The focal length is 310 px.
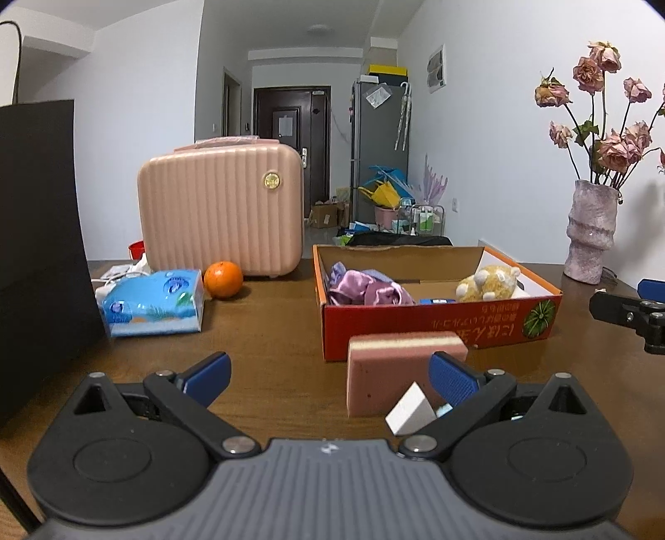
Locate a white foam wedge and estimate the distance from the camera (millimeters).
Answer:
[410, 408], 228 millimeters

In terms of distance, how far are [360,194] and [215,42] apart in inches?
88.38

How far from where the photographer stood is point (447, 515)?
0.04 metres

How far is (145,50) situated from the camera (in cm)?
190.8

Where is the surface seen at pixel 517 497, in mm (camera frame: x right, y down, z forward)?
(33, 39, 37)

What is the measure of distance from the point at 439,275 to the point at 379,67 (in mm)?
3035

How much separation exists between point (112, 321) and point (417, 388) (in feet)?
1.21

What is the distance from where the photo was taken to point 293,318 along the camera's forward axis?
1.393 feet

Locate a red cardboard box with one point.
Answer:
[437,327]

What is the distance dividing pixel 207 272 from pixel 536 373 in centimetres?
48.2

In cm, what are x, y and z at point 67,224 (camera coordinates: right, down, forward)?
(-32.0, -6.5, 27.1)

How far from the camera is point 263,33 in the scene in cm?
296.1

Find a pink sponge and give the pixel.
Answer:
(386, 374)

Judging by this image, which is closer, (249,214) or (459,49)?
(249,214)

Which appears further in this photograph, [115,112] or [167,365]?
[115,112]

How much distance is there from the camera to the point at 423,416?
227 millimetres

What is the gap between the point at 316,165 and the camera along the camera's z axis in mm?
4547

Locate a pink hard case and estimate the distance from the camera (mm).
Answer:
(220, 212), 490 mm

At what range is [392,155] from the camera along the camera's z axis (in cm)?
286.2

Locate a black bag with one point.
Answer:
[37, 249]

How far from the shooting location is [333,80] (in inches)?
157.19

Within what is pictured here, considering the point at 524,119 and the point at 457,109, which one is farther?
the point at 457,109

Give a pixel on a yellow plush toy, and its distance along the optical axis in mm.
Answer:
(491,283), 362 mm
